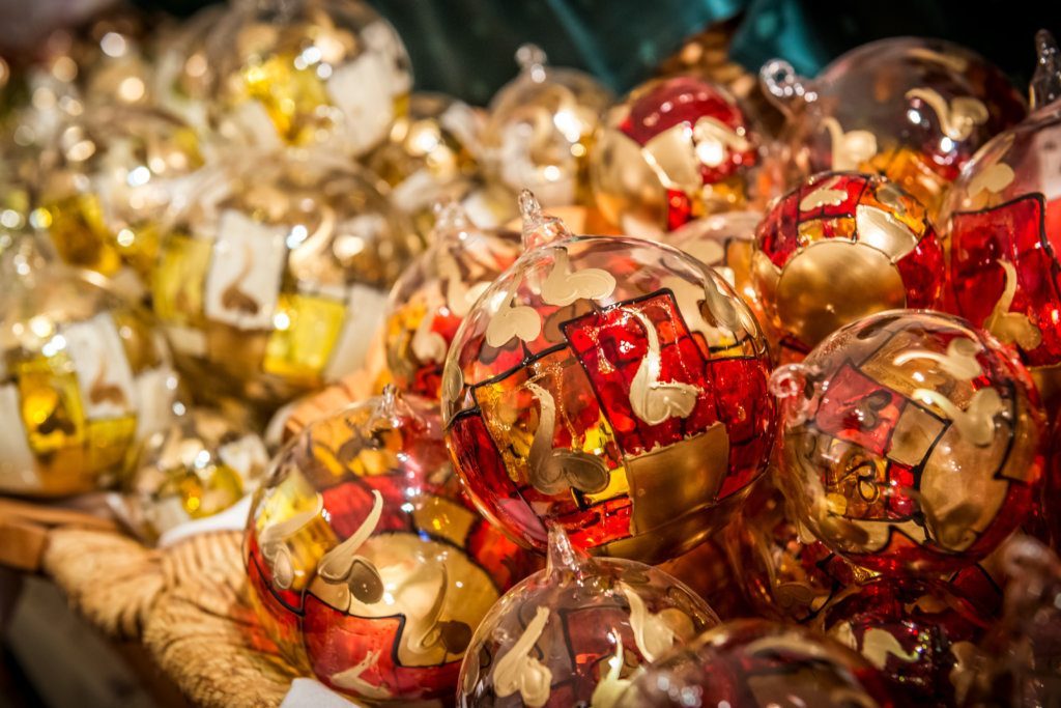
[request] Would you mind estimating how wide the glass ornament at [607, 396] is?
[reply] roughly 7.3 centimeters
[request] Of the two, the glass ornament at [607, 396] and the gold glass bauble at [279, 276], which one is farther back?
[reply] the gold glass bauble
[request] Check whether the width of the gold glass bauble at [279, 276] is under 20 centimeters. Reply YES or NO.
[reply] YES
